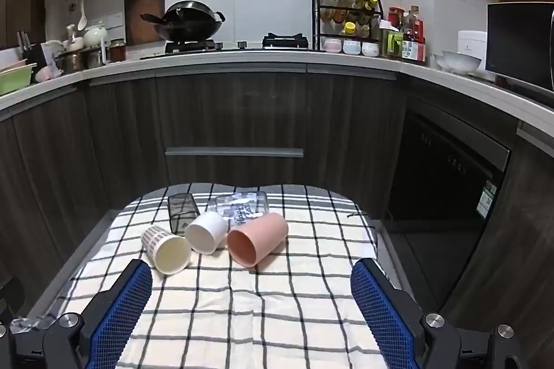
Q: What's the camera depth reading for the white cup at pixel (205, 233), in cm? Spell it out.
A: Fifty centimetres.
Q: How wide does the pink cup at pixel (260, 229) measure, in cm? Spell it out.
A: Seven centimetres.
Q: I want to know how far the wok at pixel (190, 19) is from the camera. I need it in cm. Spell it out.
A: One hundred five centimetres.
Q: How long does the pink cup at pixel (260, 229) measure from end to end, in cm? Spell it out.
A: Twelve centimetres.
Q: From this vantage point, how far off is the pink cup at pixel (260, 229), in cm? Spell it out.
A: Forty-nine centimetres.
